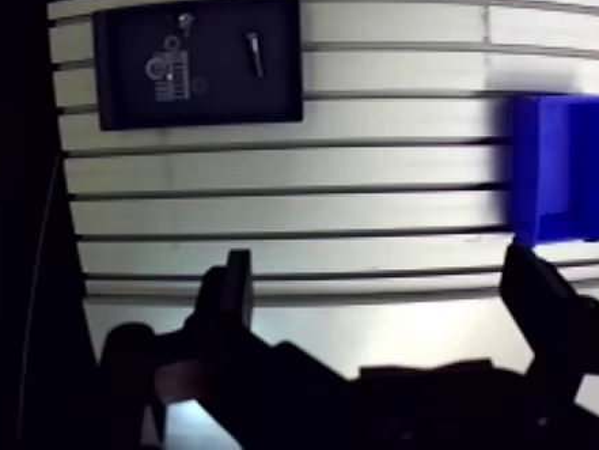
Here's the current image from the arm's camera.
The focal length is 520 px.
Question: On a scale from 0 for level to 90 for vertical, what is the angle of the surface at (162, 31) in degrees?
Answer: 3°

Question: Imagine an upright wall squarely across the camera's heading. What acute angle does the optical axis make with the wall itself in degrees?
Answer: 20°

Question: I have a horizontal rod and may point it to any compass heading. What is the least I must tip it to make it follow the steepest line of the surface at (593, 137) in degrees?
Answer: 84°

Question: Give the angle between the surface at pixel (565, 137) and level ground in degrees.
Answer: 1°

